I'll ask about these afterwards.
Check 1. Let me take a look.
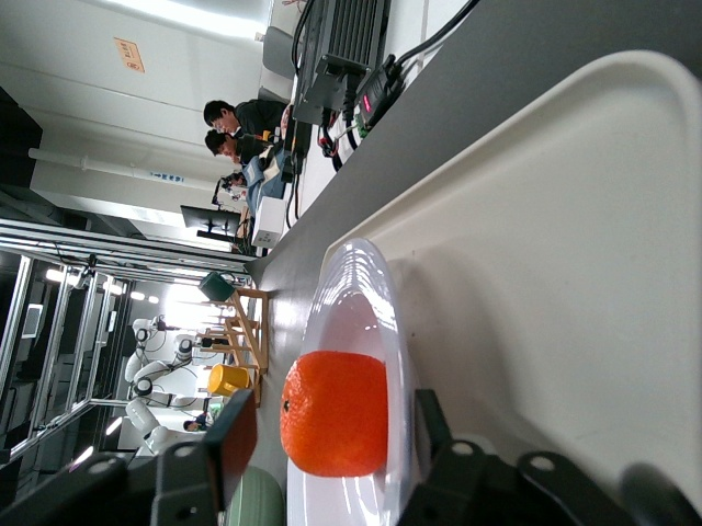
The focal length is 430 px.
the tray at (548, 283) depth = 14.4 cm
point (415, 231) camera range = 25.5 cm
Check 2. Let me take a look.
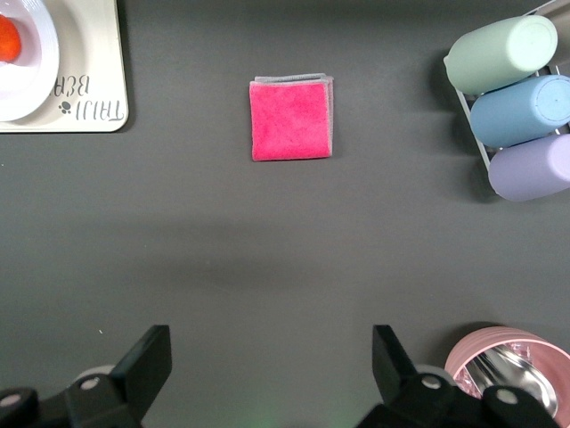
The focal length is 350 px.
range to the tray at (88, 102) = 54.4 cm
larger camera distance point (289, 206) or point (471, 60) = point (289, 206)
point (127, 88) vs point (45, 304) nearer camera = point (127, 88)
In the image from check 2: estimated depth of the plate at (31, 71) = 54.0 cm
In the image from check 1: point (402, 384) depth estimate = 15.1 cm
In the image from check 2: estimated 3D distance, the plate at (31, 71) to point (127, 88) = 15.6 cm
